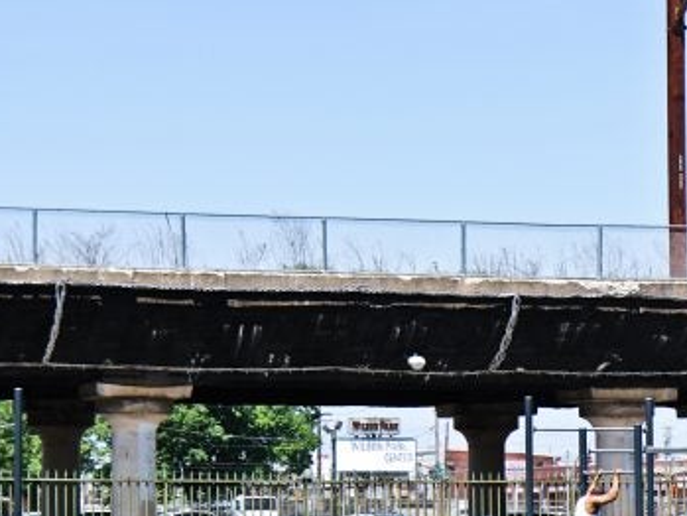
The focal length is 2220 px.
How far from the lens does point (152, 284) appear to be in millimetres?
39223

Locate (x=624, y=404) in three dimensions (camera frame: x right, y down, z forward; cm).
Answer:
(553, 288, 4378)

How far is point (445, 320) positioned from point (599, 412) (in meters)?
4.37

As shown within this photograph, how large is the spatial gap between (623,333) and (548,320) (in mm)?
1670

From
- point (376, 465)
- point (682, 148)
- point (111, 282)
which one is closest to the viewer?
point (111, 282)

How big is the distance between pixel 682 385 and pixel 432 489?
17.4 ft

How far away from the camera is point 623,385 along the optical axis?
43318mm

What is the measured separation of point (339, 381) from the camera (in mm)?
42486

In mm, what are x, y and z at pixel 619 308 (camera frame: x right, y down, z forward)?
(5164, 943, 41798)

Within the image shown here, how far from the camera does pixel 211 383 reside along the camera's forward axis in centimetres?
4181

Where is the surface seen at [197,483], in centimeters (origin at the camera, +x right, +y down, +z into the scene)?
(-257, 397, 3907)

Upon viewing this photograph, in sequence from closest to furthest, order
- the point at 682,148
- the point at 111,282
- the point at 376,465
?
the point at 111,282, the point at 682,148, the point at 376,465

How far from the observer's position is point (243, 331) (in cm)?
4073

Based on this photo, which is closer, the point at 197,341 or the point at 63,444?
the point at 197,341

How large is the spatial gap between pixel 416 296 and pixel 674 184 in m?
8.26

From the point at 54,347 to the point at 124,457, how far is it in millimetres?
2879

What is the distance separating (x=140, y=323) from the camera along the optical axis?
3998 cm

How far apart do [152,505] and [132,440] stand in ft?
4.53

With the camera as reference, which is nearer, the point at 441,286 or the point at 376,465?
the point at 441,286

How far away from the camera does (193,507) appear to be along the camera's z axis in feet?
141

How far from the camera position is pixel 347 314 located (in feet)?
134

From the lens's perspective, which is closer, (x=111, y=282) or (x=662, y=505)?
(x=111, y=282)

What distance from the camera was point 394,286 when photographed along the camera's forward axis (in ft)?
133
